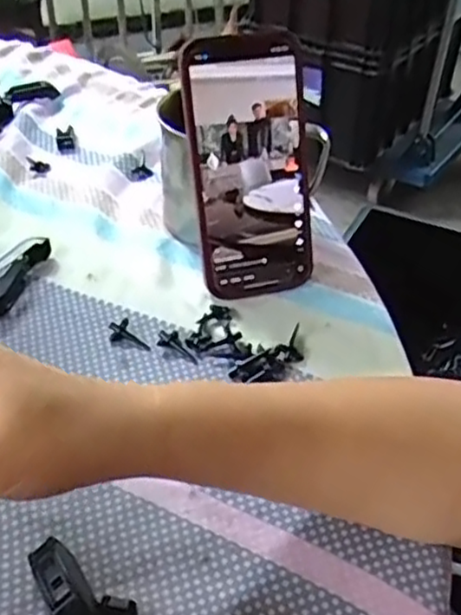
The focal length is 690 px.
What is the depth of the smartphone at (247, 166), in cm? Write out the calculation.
Edge pixels: (237, 34), (262, 295)
Real size across the line of sight ≈ 16.7 cm
Size in pixels = √((262 - 237)² + (295 - 34)²) = 262 px
Depth = focal length × real size / size in pixels = 690 × 16.7 / 262 = 44.0 cm
